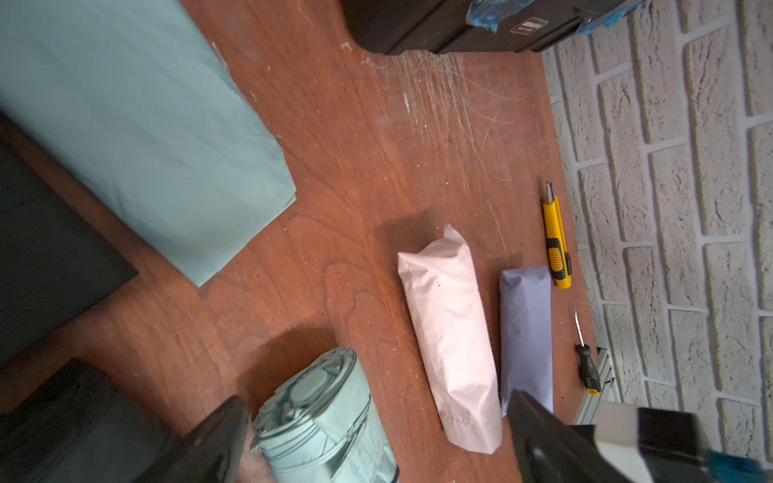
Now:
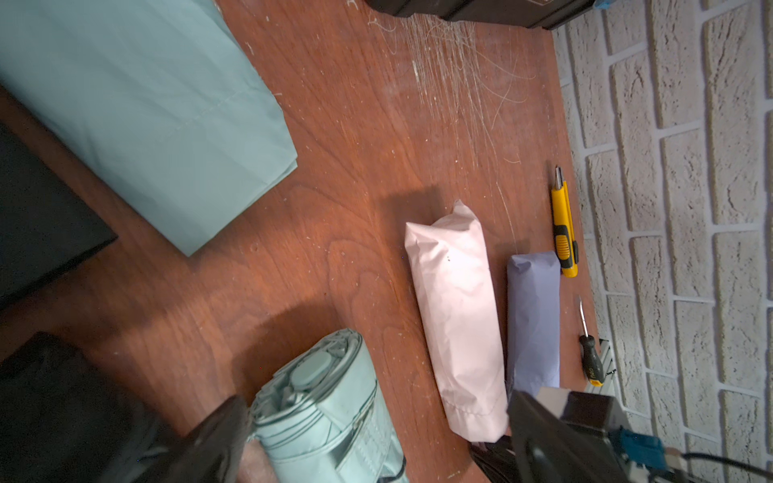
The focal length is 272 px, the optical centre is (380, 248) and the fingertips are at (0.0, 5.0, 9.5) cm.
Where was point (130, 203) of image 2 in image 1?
[149, 243]
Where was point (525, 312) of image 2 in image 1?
[516, 326]
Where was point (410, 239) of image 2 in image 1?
[403, 266]
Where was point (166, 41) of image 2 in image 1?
[181, 101]
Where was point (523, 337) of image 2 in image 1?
[516, 349]
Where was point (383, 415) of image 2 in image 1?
[376, 427]
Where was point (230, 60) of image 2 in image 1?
[237, 111]
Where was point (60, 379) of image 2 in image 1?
[93, 401]
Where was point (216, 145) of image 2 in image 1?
[224, 187]
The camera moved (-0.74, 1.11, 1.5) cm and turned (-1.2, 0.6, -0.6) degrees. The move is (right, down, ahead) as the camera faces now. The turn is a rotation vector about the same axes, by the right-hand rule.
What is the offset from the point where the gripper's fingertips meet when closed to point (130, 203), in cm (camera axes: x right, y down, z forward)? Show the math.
Match in image 1: (149, 243)
Lens distortion: small, but non-square pixels can throw off triangulation
Depth ≈ 11.2 cm
Right of the camera = (x - centre x) * depth / focal length = (130 - 380) * 11.2 / 272 = -10.3 cm
Down from the camera = (y - centre y) * depth / focal length = (203 - 248) * 11.2 / 272 = -1.9 cm
Offset = (right, down, depth) - fingertips = (-10.3, -1.9, 11.2) - (0.0, 5.0, 9.5) = (-10.3, -6.9, 1.7) cm
Would closing now pinch that exact spot? no
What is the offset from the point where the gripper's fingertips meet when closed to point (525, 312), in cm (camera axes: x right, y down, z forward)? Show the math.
Match in image 1: (516, 326)
Lens distortion: small
Corrected for the turn = (516, 326) rotated by (1.2, -0.6, 0.6) degrees = (511, 321)
Disparity in x = 511 - 525 = -14 px
Pixels from centre = 511 - 380 = 131 px
Depth = (focal length * move right - pixels from centre * move ahead) / disparity = (272 * (-0.74) - 131 * 1.5) / (-14) = (-201.28 - 196.5) / (-14) = -397.78 / (-14) = 28.4 cm
Right of the camera ≈ 15.1 cm
Down from the camera ≈ 6.3 cm
Offset = (right, down, depth) - fingertips = (15.1, 6.3, 28.4) - (0.0, 5.0, 9.5) = (15.1, 1.3, 18.9) cm
Would closing now pinch that exact spot? no
